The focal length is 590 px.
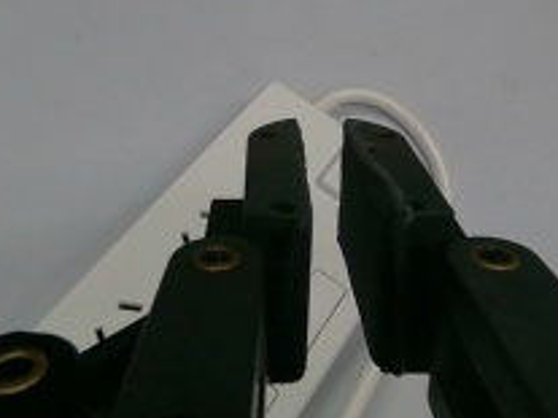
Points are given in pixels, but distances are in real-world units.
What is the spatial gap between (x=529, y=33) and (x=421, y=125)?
0.347 ft

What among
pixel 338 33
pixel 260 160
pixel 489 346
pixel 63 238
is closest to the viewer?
pixel 489 346

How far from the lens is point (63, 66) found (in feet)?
0.867

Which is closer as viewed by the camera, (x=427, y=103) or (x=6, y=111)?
(x=6, y=111)

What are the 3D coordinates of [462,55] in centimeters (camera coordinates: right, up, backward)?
(9.8, 8.2, -30.7)

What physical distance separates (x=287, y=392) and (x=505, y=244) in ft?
0.440

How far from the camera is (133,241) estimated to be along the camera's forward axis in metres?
0.210

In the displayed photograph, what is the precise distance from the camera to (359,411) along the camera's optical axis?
20.3 centimetres

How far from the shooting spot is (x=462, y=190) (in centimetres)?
26.9

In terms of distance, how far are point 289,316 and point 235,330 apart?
2.2cm

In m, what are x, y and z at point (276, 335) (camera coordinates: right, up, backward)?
(0.000, -0.018, -0.084)

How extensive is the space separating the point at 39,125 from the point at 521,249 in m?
0.224

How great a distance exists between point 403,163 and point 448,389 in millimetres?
34

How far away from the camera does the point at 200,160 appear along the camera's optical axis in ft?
0.752

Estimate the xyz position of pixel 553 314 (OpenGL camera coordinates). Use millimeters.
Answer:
(30, -11, -65)

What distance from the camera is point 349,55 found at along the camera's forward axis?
0.963 feet

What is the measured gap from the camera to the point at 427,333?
0.275 feet

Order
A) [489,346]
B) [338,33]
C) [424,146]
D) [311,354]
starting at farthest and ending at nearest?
[338,33] → [424,146] → [311,354] → [489,346]

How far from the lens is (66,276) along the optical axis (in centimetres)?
22.5

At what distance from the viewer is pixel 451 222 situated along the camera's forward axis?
0.262ft

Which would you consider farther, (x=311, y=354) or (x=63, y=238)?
(x=63, y=238)

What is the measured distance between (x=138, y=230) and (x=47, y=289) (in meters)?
0.044

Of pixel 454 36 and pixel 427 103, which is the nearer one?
pixel 427 103
